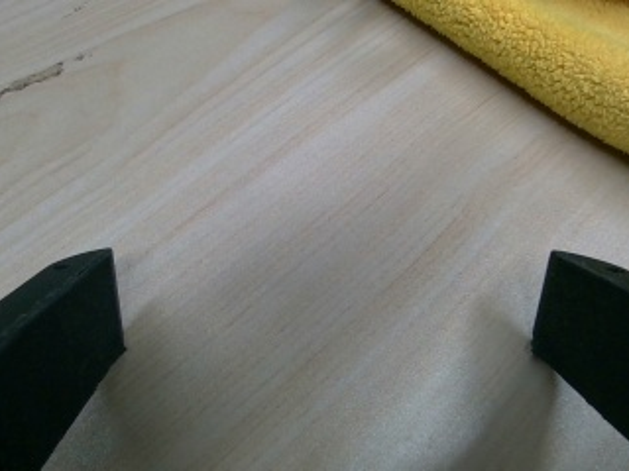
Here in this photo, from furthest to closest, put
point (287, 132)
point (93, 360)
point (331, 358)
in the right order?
point (287, 132) → point (331, 358) → point (93, 360)

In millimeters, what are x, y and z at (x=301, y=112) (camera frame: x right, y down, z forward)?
(-4, -37, 128)

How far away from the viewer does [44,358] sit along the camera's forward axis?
2.31 inches

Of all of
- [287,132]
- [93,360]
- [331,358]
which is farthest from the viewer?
[287,132]

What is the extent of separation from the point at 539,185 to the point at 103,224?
11.8 cm

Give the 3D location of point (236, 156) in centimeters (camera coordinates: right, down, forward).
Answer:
(-2.2, -2.3, 12.0)

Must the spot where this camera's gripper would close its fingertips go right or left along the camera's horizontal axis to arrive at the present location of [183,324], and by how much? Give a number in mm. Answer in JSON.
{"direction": "left", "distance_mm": 33}

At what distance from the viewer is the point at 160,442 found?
86 mm

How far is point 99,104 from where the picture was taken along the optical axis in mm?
126

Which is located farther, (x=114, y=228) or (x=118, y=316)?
(x=114, y=228)

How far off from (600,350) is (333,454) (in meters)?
0.053

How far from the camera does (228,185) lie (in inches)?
4.54

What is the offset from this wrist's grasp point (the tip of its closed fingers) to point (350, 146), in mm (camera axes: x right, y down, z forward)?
(8, -33, 10)

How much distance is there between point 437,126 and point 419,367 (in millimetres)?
71

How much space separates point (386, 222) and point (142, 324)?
65 millimetres

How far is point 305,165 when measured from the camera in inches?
4.71

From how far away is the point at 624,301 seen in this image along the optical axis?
0.228ft

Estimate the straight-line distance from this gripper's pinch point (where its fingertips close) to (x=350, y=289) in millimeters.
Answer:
13

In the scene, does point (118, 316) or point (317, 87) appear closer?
point (118, 316)

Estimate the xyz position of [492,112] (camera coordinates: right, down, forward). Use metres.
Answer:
(0.054, -0.037, 0.132)

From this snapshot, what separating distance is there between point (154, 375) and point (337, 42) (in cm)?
11.7

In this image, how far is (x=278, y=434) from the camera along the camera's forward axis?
0.291 ft

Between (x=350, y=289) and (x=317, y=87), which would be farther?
(x=317, y=87)

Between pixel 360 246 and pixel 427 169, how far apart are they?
0.031 meters

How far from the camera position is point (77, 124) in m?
0.122

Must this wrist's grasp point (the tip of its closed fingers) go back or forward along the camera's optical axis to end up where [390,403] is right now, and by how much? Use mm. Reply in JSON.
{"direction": "back", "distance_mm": 21}

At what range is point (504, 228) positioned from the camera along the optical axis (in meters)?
0.114
